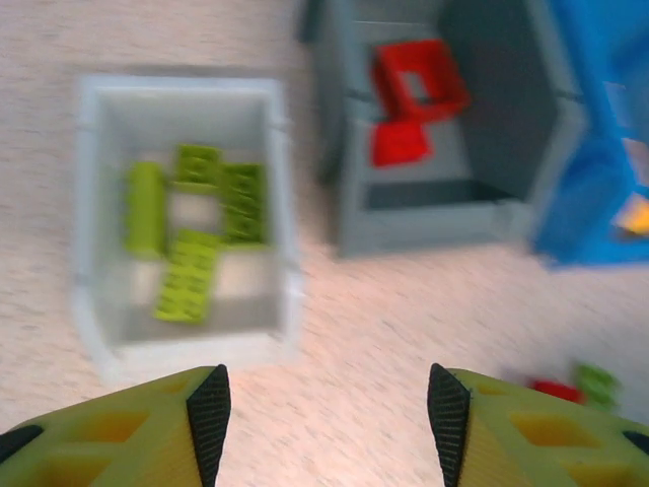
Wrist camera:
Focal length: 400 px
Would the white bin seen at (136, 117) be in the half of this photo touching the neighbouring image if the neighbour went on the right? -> no
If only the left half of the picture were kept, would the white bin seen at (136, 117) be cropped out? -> no
